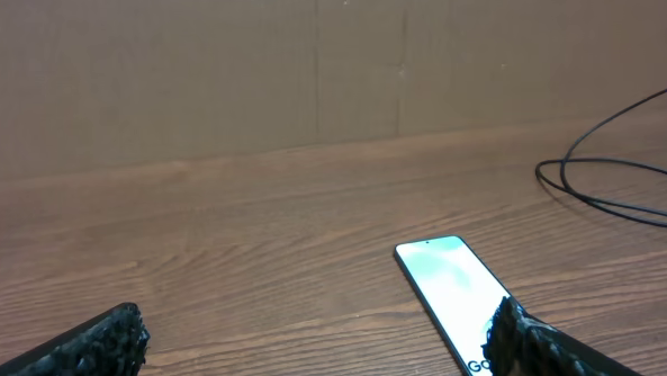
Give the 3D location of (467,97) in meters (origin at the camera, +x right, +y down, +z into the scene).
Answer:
(0.241, -0.163, 0.668)

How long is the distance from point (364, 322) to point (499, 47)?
1.828ft

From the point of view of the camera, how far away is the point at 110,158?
55.1cm

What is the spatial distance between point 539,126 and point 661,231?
0.335 meters

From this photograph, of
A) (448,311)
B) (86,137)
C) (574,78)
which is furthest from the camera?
(574,78)

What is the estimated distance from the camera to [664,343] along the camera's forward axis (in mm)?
284

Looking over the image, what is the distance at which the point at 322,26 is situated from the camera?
552mm

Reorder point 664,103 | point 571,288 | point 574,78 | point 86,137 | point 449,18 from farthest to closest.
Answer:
point 664,103
point 574,78
point 449,18
point 86,137
point 571,288

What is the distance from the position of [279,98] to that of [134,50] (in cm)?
21.3

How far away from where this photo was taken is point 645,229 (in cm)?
41.5

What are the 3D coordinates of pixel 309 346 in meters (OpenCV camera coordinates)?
(-0.018, 0.122, 0.280)

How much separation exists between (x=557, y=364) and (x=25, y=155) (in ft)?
2.206

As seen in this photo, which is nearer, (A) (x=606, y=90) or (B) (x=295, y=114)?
(B) (x=295, y=114)

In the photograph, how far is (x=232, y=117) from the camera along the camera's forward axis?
574mm

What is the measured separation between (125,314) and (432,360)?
243 millimetres

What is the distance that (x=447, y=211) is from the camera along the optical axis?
0.448 m

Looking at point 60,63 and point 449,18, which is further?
point 449,18

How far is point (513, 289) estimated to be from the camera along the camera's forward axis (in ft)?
1.093

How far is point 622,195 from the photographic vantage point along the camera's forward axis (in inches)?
18.86

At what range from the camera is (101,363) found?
0.077 metres

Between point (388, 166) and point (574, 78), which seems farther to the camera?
point (574, 78)

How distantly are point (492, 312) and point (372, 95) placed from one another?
416 mm

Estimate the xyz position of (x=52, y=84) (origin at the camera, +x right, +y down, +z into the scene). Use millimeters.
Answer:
(-388, -142, 491)
